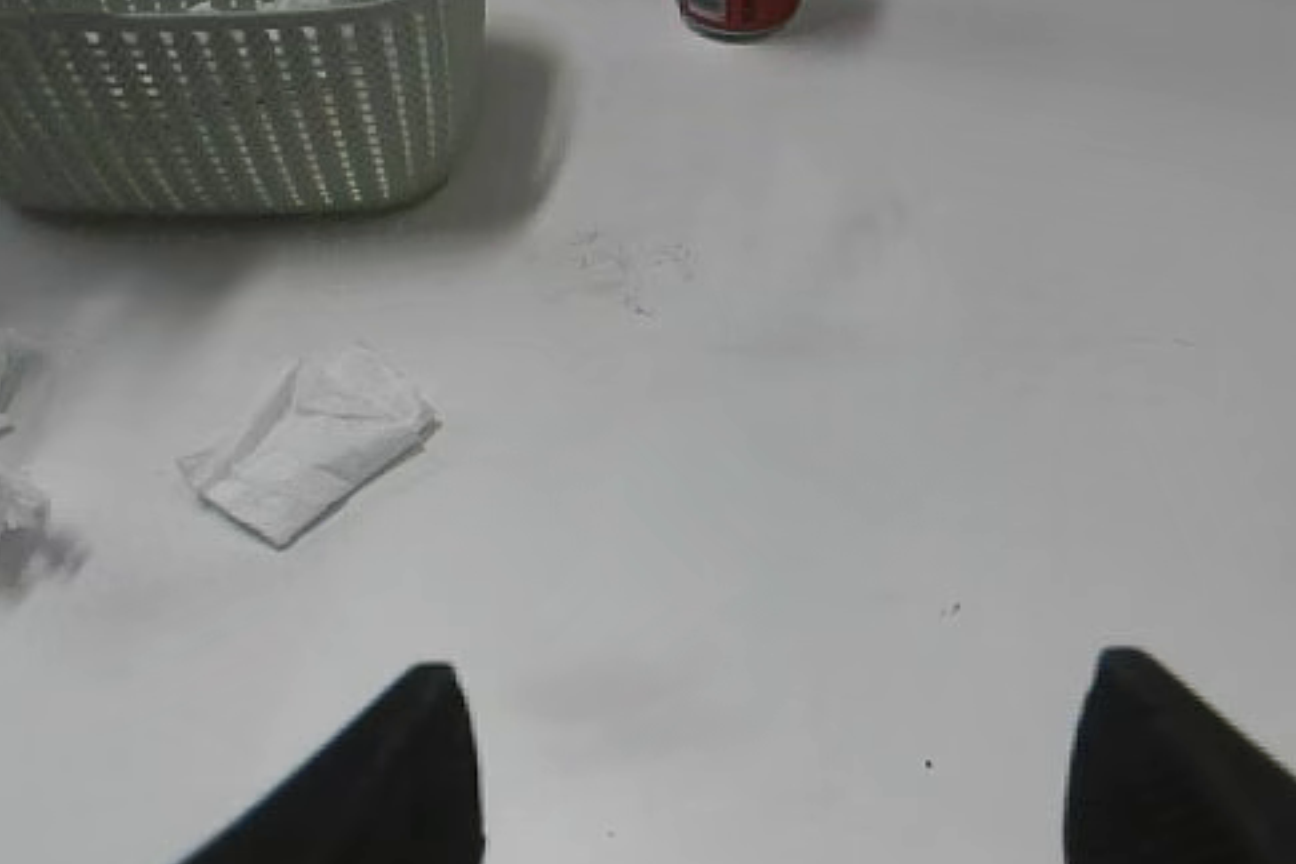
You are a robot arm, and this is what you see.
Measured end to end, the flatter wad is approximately 7 cm.
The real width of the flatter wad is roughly 4 cm.
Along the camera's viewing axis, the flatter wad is 40 cm out.
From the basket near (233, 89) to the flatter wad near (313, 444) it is 12 cm.
